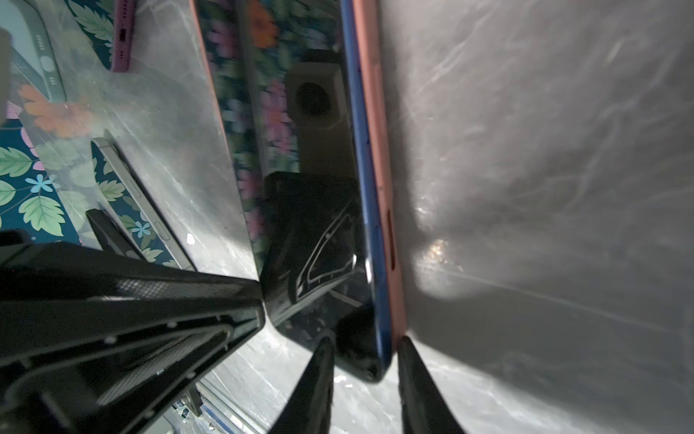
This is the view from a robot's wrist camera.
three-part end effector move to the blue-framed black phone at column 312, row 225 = Left: 0.018m, up: 0.040m, forward: 0.022m
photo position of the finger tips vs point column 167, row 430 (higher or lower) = Higher
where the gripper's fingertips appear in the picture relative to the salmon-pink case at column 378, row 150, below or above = Below
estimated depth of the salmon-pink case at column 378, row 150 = 0.075m
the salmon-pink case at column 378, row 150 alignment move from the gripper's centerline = Right: 0.007m, up: 0.069m
